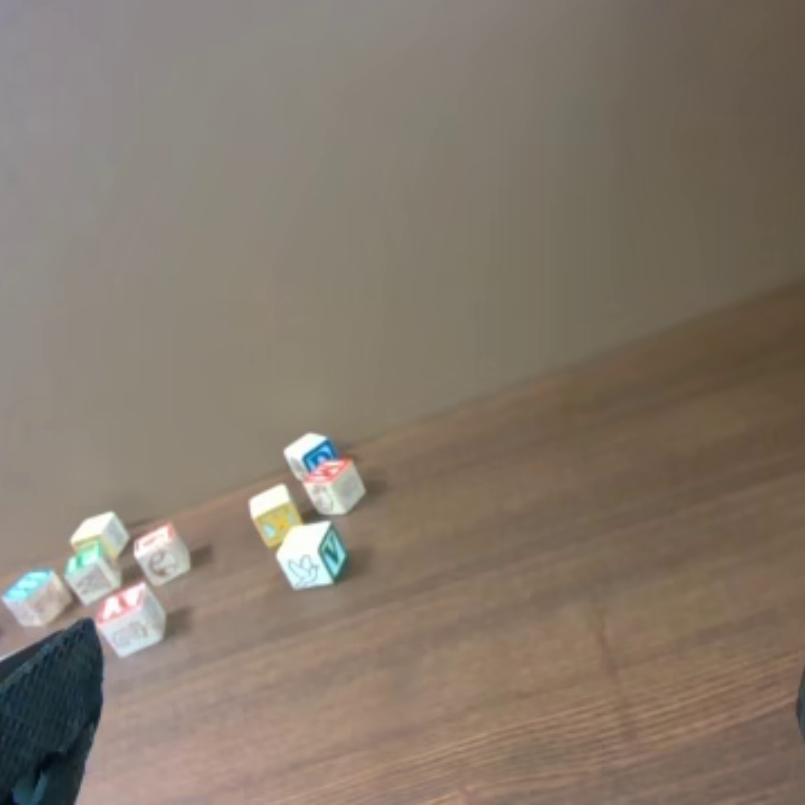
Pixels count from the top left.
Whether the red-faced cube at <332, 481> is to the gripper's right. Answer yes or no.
no
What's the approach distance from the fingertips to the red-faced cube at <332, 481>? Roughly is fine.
about 386mm
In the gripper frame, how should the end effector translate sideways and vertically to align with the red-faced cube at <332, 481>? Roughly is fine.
90mm left and 203mm down
